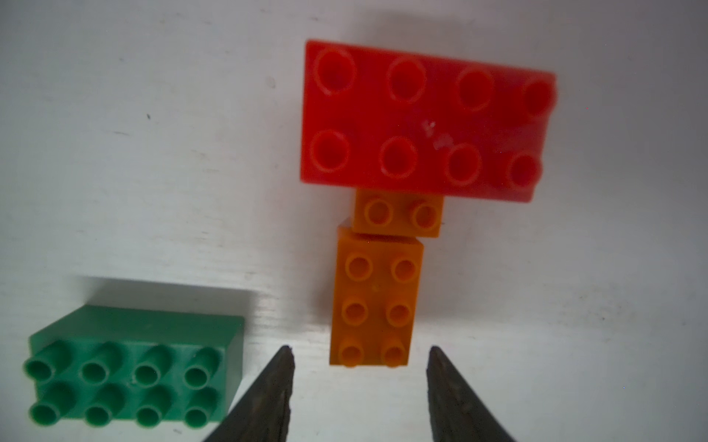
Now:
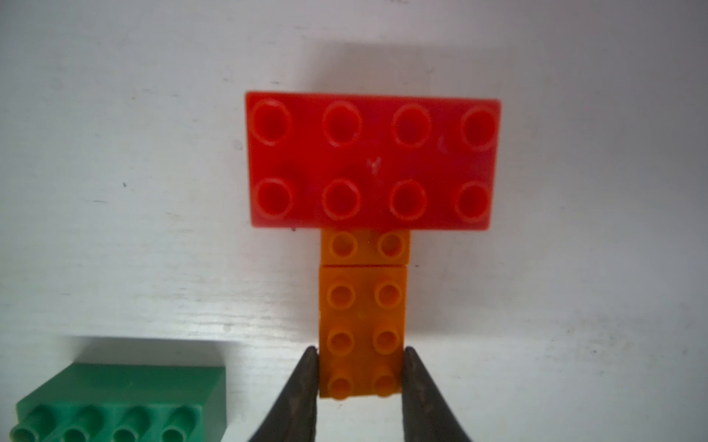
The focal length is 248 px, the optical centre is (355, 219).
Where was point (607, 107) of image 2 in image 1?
[637, 75]
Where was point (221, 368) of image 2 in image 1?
[241, 317]
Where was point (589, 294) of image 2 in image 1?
[602, 262]
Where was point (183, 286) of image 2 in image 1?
[205, 230]
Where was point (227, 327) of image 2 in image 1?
[248, 276]
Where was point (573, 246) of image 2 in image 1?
[593, 213]
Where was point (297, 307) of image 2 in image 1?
[321, 259]
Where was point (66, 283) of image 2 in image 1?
[81, 218]
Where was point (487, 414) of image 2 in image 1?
[497, 376]
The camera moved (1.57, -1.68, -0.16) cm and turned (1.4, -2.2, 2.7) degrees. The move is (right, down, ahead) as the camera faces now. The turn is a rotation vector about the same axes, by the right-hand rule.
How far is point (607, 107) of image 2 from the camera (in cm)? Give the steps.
Same point in image 1: (637, 75)
Lens distortion: small, but non-square pixels can throw off triangulation
Estimated depth: about 10.6 cm
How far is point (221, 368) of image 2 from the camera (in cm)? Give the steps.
Same point in image 1: (241, 317)
Lens distortion: small, but non-square pixels can throw off triangulation
Estimated depth: about 11.0 cm
